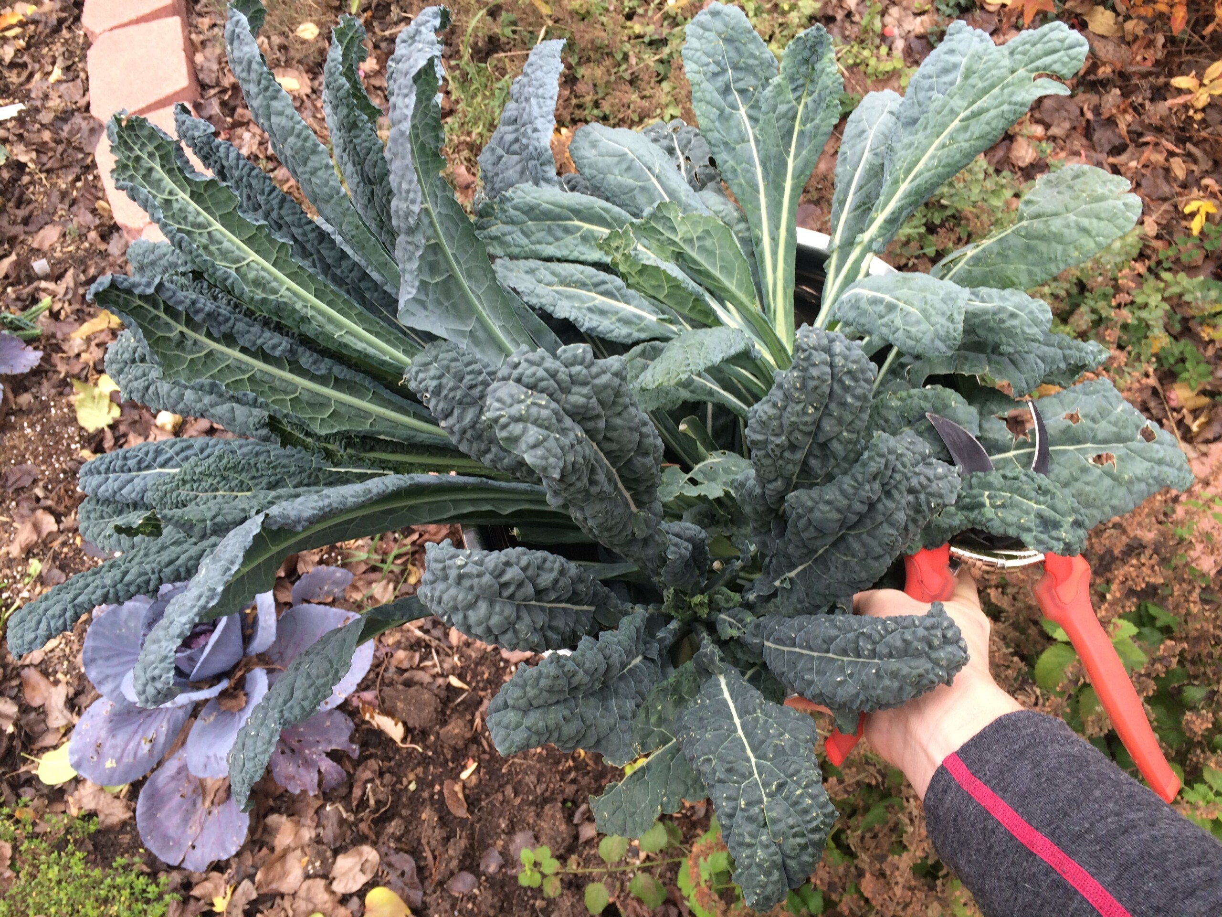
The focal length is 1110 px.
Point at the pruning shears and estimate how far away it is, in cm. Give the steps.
Location: (1050, 599)
Endpoints: (929, 416), (1171, 797)
Span in pixels = sqrt((1171 - 929)^2 + (797 - 416)^2) = 451 px
Real span ≈ 20.5 cm
Distance from the camera = focal length * real span / span in pixels = 1110 * 20.5 / 451 = 50.5 cm
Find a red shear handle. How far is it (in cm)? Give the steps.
Location: (1103, 666)
Endpoints: (1045, 554), (1170, 801)
Span in pixels = sqrt((1170 - 1045)^2 + (801 - 554)^2) = 277 px
Real span ≈ 12.5 cm
Distance from the camera = focal length * real span / span in pixels = 1110 * 12.5 / 277 = 50.1 cm
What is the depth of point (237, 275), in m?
0.484
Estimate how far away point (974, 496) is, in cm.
46.7
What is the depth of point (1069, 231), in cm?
50.3
